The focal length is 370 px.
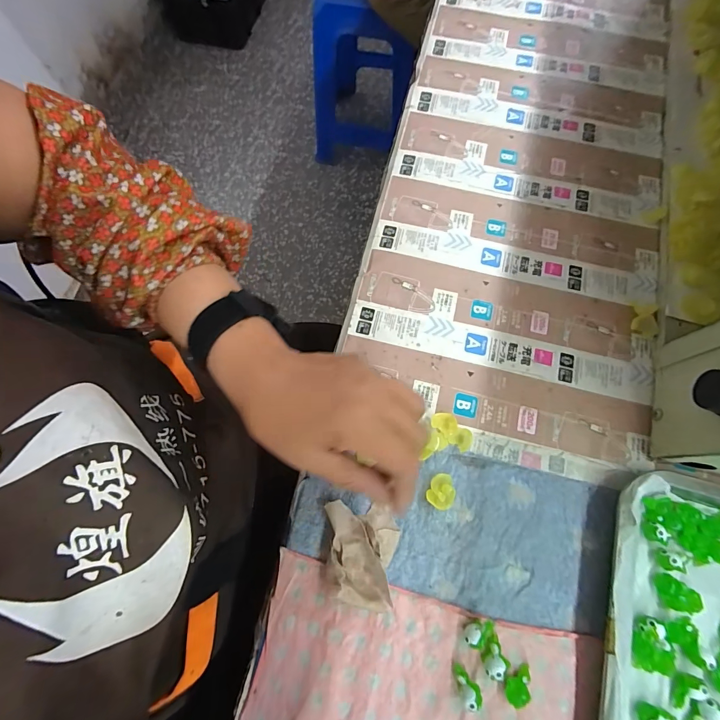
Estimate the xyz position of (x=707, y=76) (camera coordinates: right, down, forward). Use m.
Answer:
(0.407, -0.332, 0.439)

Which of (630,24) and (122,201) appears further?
(630,24)

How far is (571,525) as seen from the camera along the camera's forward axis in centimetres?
30.8

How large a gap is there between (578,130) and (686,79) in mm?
156

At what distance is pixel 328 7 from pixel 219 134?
670 mm

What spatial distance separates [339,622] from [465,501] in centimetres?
13.6

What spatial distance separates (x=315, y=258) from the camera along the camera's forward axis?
122.8 centimetres

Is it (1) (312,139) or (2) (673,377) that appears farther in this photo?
(1) (312,139)

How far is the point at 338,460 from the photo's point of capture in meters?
0.245

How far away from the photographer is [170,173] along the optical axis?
289 mm

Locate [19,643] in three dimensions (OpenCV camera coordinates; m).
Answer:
(-0.161, 0.134, 0.178)

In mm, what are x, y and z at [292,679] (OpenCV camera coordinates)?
(-51, 240, 281)

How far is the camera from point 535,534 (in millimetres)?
305

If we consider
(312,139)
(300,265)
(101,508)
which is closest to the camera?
(101,508)

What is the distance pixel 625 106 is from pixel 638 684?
57.3 cm

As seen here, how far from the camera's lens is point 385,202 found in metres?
0.404

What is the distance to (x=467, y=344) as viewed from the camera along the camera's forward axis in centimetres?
35.4

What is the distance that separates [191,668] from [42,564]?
0.190 metres

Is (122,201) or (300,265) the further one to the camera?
(300,265)

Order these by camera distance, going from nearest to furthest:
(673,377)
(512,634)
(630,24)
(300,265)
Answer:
1. (512,634)
2. (673,377)
3. (630,24)
4. (300,265)

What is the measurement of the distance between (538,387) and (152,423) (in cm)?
32.6

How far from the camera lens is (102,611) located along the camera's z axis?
22.6 centimetres

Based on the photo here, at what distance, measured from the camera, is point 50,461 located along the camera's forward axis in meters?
0.188
